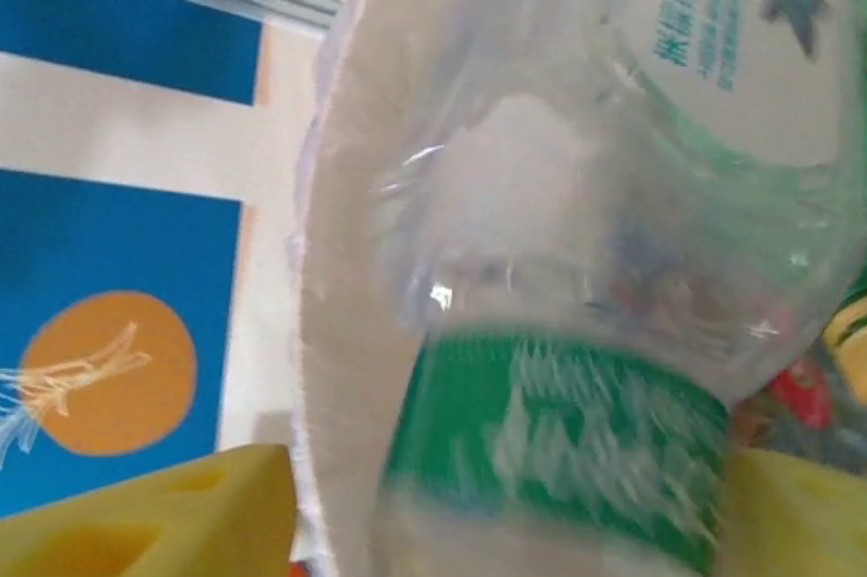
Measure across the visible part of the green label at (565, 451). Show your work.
True size ≈ 2.0 cm
Endpoints: (548, 516), (595, 346)
Size in pixels = √((595 − 548)² + (516 − 346)²) = 176 px
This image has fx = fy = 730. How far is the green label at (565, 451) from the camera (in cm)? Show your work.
Distance = focal length × true size ÷ size in pixels = 730 × 2.0 ÷ 176 = 8.3 cm
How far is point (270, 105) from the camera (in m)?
0.827
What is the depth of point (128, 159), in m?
0.731
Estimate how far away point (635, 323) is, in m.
0.093
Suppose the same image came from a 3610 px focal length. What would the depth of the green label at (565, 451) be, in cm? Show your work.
Distance = focal length × true size ÷ size in pixels = 3610 × 2.0 ÷ 176 = 41.0 cm
